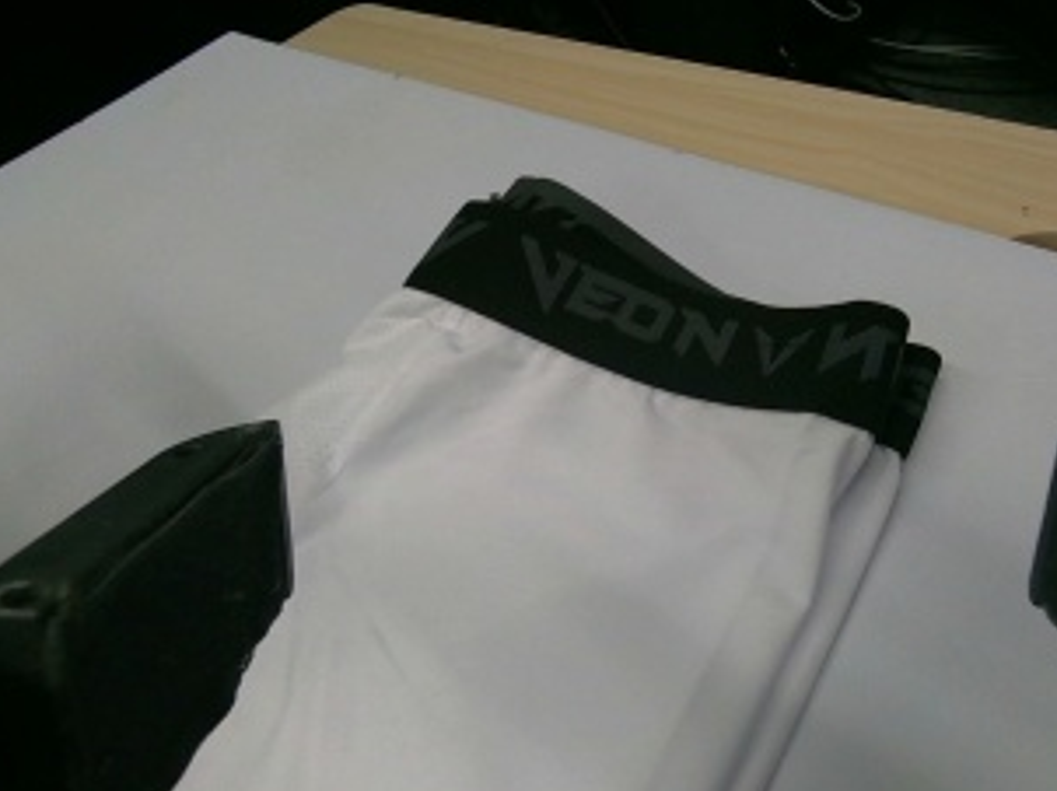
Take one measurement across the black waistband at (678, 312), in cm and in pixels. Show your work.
True size ≈ 13.8 cm
Endpoints: (449, 228), (889, 390)
Size in the image = √((889 - 449)² + (390 - 228)²) = 469 px
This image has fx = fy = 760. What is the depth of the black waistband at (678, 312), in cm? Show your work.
Depth = focal length × true size / size in the image = 760 × 13.8 / 469 = 22.4 cm
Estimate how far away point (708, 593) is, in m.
0.185
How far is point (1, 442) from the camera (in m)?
0.291
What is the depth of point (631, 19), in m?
1.367
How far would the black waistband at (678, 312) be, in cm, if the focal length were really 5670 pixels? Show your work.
Depth = focal length × true size / size in the image = 5670 × 13.8 / 469 = 166.8 cm
